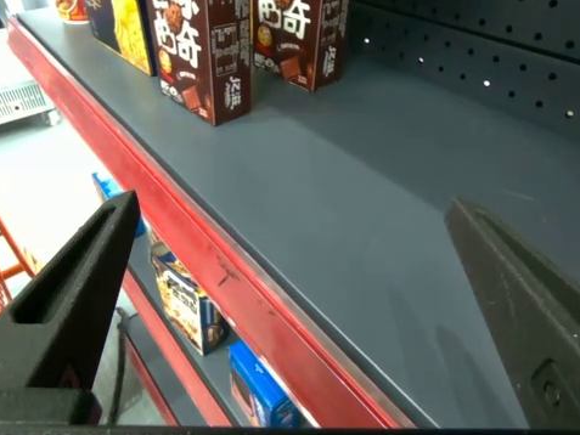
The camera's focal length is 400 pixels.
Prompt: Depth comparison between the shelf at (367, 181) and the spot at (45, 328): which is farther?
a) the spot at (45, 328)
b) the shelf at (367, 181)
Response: b

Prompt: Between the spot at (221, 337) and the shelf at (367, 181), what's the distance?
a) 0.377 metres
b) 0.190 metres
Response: a

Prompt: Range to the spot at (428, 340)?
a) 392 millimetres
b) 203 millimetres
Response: b

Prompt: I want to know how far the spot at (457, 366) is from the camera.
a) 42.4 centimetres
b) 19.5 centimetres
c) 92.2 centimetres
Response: b

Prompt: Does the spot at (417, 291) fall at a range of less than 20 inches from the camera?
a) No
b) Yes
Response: b

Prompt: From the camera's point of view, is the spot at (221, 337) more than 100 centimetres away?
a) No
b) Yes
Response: a

